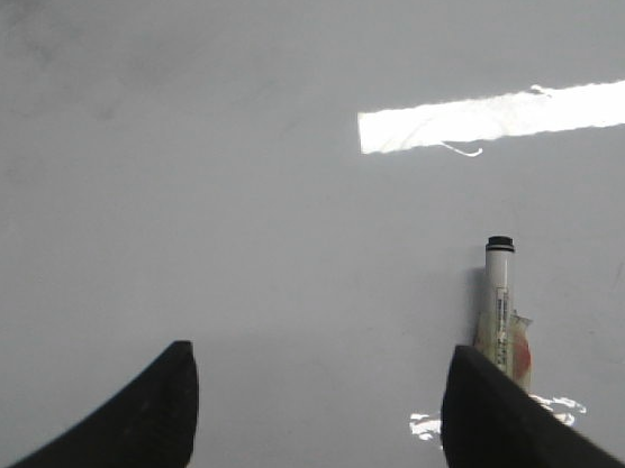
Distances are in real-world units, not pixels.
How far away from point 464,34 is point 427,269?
0.505 feet

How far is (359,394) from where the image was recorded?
12.37 inches

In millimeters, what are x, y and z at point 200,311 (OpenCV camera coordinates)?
(-66, 46, 329)

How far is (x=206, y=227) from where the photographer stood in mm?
339

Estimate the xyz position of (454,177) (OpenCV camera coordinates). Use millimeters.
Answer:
(87, -34, 336)

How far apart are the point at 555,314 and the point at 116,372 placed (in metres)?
0.26

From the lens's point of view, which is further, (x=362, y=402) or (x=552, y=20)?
(x=552, y=20)

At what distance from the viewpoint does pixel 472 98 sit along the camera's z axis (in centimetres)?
34.4

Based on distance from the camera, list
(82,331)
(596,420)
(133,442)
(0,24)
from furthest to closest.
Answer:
(0,24)
(82,331)
(596,420)
(133,442)

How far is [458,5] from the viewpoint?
1.167 feet

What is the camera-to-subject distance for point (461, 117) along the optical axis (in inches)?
13.48

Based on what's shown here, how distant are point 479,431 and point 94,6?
37.8cm

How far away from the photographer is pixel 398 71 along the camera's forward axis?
13.80 inches

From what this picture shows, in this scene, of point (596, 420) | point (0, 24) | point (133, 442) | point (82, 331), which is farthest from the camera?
point (0, 24)

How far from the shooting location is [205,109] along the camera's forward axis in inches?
13.94

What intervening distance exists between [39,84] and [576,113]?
13.39 inches

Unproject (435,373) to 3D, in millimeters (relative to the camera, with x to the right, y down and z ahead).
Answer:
(70, 79, 314)

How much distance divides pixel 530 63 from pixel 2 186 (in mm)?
339

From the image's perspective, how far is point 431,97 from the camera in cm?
34.6

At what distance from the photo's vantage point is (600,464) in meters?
0.07

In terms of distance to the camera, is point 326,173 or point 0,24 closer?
point 326,173

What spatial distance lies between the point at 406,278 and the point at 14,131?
0.868ft
